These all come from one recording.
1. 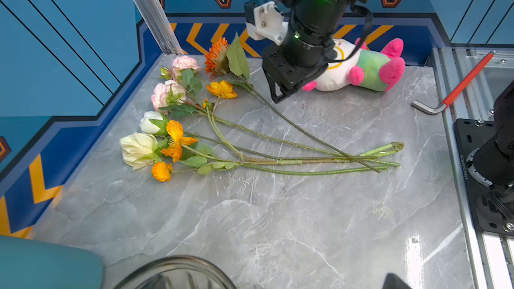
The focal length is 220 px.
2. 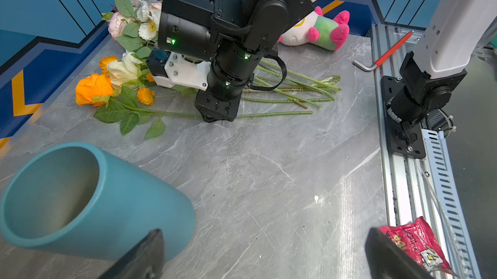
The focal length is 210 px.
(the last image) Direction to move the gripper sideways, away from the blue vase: right.
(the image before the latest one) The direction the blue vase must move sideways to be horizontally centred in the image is right.
